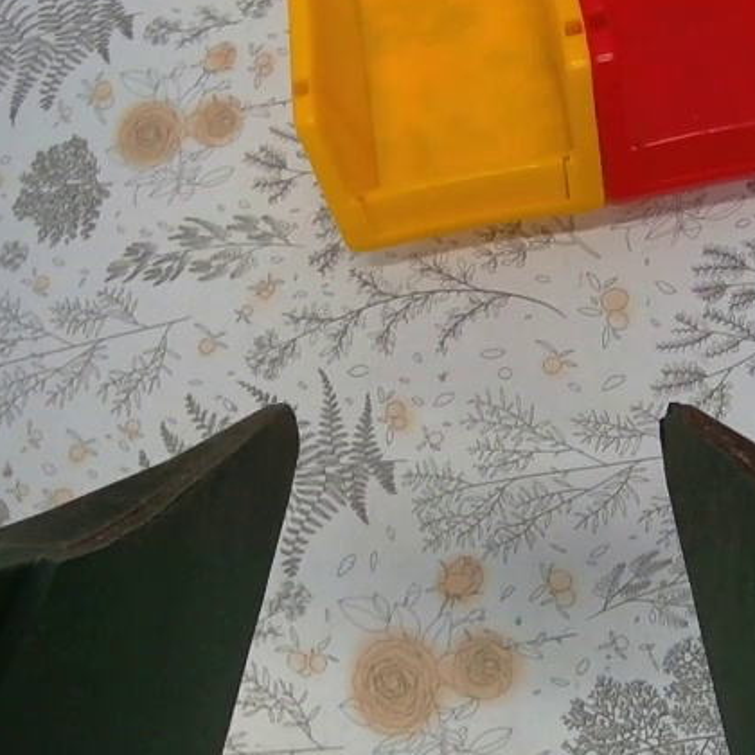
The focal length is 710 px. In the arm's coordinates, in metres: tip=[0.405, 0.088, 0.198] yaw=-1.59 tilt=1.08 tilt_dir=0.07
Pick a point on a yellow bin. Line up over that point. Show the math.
Yellow bin: pixel (441, 63)
Where the gripper would land: (550, 450)
Gap right in the image ≈ -0.053 m
Gap up in the image ≈ 0.198 m
Image right, in the arm's axes = (cos(yaw), sin(yaw)) = (cos(-1.59), sin(-1.59)) = (-0.019, -1.000)
Image up, in the arm's axes = (-sin(yaw), cos(yaw)) = (1.000, -0.019)
Move = gap right × image right + gap up × image up = -0.053 × (-0.019, -1.000) + 0.198 × (1.000, -0.019) = (0.199, 0.049) m
Target = tip + move = (0.405, 0.088) + (0.199, 0.049) = (0.604, 0.137) m
Distance to move = √(0.199² + 0.049²) = 0.205 m
Lined up to begin with (within 0.02 m)? 0.205 ≥ 0.02, so no
